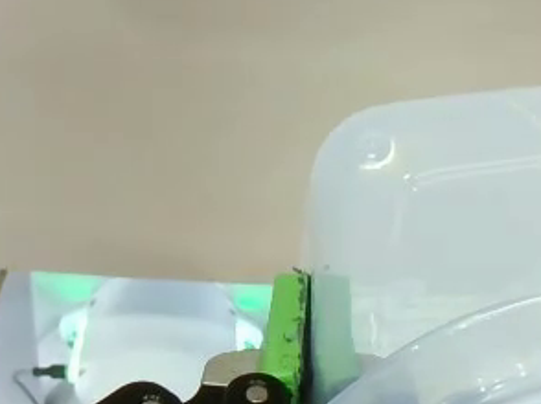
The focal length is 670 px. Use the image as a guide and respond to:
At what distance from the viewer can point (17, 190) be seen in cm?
39.2

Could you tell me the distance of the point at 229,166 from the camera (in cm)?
39.6

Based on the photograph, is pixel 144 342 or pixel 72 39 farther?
pixel 144 342

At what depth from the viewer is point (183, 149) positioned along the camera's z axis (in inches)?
15.29

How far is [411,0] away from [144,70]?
0.155m

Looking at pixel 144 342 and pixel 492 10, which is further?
pixel 144 342

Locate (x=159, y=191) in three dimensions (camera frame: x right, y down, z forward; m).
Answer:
(-0.067, -0.006, 0.401)

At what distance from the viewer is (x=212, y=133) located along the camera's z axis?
0.385m

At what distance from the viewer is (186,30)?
0.354m

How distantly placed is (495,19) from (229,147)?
6.87 inches

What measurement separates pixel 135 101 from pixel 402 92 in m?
0.155

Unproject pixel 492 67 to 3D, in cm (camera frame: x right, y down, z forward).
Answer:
(13.3, -8.0, 37.8)

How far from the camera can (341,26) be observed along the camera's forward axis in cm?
36.0

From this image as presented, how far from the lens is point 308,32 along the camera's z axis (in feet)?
1.181

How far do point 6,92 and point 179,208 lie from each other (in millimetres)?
126

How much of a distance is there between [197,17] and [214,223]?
5.11 inches

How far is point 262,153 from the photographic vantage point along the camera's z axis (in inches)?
15.49

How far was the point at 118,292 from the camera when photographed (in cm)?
56.7

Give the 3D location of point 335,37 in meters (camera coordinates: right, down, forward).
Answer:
(0.037, -0.091, 0.363)

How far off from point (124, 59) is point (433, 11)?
17.6cm
